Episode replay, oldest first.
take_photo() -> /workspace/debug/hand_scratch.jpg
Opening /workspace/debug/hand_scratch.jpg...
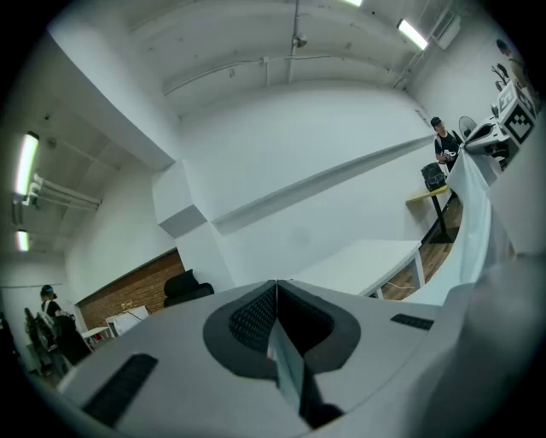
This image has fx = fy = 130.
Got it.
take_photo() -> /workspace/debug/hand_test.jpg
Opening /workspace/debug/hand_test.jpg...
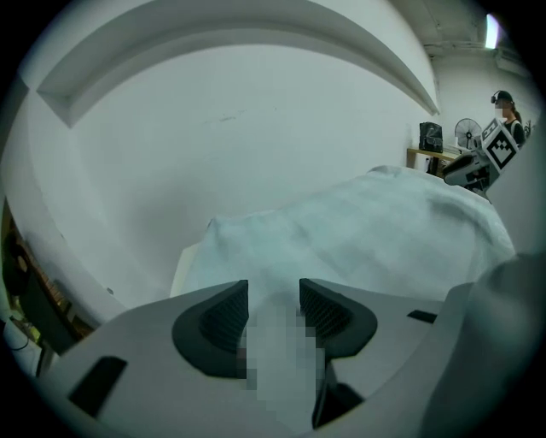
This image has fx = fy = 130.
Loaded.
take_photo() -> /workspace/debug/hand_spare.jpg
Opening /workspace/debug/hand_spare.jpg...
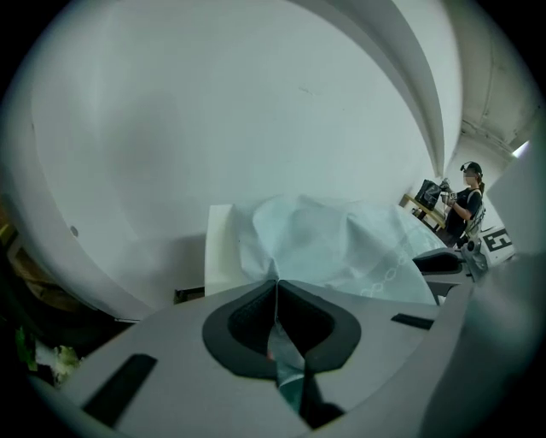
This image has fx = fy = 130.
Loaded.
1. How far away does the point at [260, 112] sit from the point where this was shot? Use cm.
Depth: 28.6 cm.
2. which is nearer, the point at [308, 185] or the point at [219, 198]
It looks like the point at [219, 198] is nearer.
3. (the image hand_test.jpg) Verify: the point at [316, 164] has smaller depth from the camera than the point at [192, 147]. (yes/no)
no
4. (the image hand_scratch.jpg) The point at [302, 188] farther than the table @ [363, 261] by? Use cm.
That's about 63.7 cm.
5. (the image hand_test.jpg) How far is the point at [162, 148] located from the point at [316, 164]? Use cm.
Around 58.2 cm.
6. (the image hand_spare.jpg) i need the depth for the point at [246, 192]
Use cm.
Roughly 43.0 cm.
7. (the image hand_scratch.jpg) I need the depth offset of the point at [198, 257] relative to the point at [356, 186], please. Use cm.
Something like -30.2 cm.
